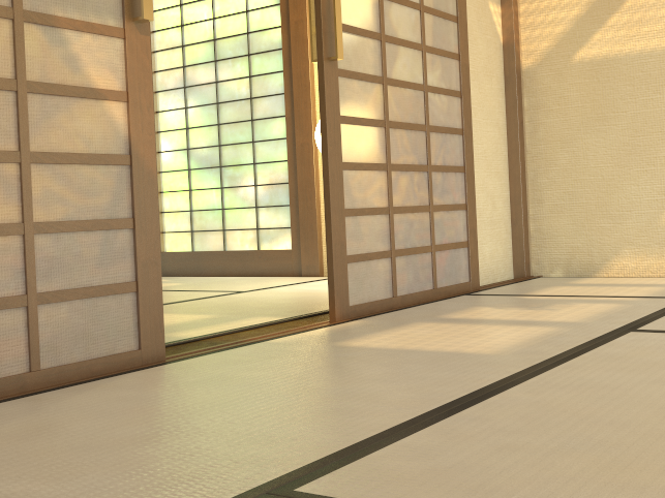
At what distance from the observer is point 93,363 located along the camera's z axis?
2433mm

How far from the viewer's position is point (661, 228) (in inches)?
193

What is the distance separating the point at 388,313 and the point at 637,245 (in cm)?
192

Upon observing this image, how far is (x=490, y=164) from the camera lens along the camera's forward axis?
500 cm

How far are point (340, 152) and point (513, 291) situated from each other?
1294 mm

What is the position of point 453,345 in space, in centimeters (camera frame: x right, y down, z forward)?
(35, 28, 275)

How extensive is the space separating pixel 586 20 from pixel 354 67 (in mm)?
1971

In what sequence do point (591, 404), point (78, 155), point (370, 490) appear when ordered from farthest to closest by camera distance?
point (78, 155) > point (591, 404) > point (370, 490)

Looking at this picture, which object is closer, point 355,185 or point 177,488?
point 177,488

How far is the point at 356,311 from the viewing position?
3.58 metres

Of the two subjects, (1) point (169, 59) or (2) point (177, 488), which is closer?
(2) point (177, 488)

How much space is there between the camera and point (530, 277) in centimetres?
522

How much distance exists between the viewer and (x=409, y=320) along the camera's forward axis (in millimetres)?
3395

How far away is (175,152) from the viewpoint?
666cm

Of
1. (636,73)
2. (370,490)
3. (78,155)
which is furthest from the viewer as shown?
(636,73)

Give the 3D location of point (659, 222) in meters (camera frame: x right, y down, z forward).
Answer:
(1.69, -0.14, 4.90)

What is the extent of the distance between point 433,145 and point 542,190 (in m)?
1.24

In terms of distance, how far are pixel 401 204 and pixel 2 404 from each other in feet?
7.21

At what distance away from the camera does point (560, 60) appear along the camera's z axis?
16.8 feet

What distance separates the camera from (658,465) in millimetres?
1452

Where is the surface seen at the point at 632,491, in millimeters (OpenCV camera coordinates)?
(416, 337, 1329)

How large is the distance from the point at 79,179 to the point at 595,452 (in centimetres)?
150

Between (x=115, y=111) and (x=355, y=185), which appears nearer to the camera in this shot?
(x=115, y=111)
